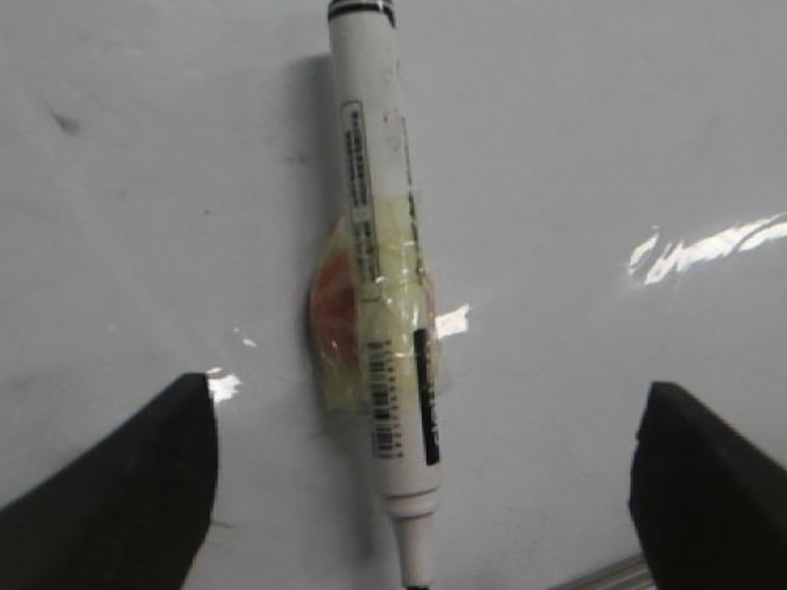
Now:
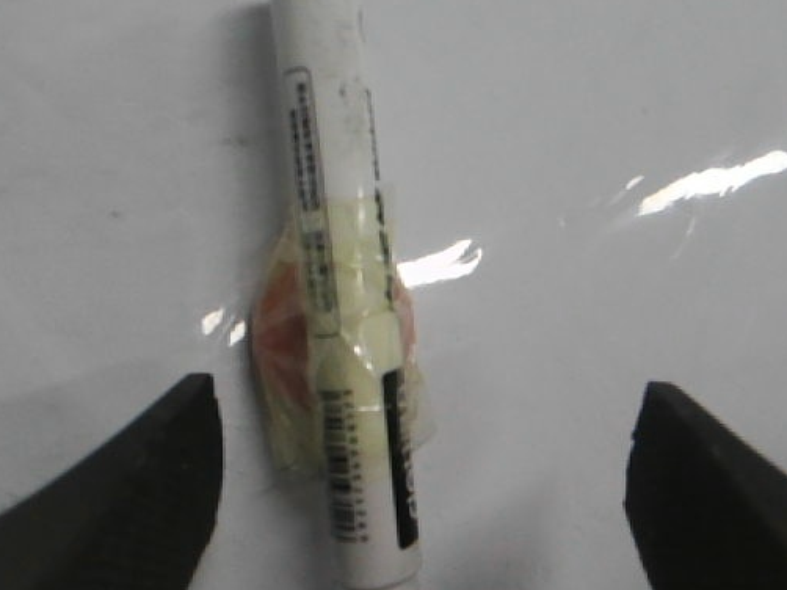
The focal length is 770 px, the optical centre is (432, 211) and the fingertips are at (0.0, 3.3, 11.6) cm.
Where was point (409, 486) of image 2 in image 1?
[434, 419]
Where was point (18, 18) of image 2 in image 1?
[139, 62]
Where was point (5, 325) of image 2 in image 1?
[123, 293]
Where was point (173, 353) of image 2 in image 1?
[247, 320]
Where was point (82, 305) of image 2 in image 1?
[180, 280]
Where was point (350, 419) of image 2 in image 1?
[389, 363]
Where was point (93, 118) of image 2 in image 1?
[192, 139]
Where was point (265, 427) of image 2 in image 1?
[318, 380]
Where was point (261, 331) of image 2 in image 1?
[317, 303]
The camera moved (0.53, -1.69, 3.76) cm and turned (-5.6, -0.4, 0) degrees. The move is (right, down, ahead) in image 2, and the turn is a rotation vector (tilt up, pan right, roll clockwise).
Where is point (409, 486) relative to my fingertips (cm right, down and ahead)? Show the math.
Match in image 1: (434, 419)
Lens distortion: small
With the camera's turn undone = (434, 419) rotated by (5.6, 0.4, 0) degrees = (439, 340)
Disparity in y = 340 − 486 = -146 px
Pixels from centre = 340 − 211 = 129 px
Depth = (focal length × move down − pixels from centre × move ahead) ÷ disparity = (770 × (-1.69) − 129 × 3.76) ÷ (-146) = (-1301.3 − 485.04) ÷ (-146) = -1786.34 ÷ (-146) = 12.2 cm
Right of the camera = (x − centre x) × depth ÷ focal length = (409 − 432) × 12.2 ÷ 770 = -0.4 cm
Down from the camera = (y − centre y) × depth ÷ focal length = (486 − 211) × 12.2 ÷ 770 = 4.4 cm
Offset = (right, down, depth) − fingertips = (-0.4, 4.4, 12.2) − (0.0, 3.3, 11.6) = (-0.4, 1.1, 0.6) cm
If I closed now, would that point be between the fingertips? maybe
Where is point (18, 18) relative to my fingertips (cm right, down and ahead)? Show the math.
Match in image 1: (139, 62)
Lens distortion: small
With the camera's turn undone = (139, 62) rotated by (5.6, 0.4, 0) degrees = (138, -17)
Disparity in x = 138 − 18 = 120 px
Pixels from centre = 138 − 432 = -294 px
Depth = (focal length × move right − pixels from centre × move ahead) ÷ disparity = (770 × 0.53 − (-294) × 3.76) ÷ 120 = (408.1 − (-1105.44)) ÷ 120 = 1513.54 ÷ 120 = 12.6 cm
Right of the camera = (x − centre x) × depth ÷ focal length = (18 − 432) × 12.6 ÷ 770 = -6.8 cm
Down from the camera = (y − centre y) × depth ÷ focal length = (18 − 211) × 12.6 ÷ 770 = -3.2 cm
Offset = (right, down, depth) − fingertips = (-6.8, -3.2, 12.6) − (0.0, 3.3, 11.6) = (-6.8, -6.5, 1.0) cm
If I closed now, would that point be between the fingertips? no
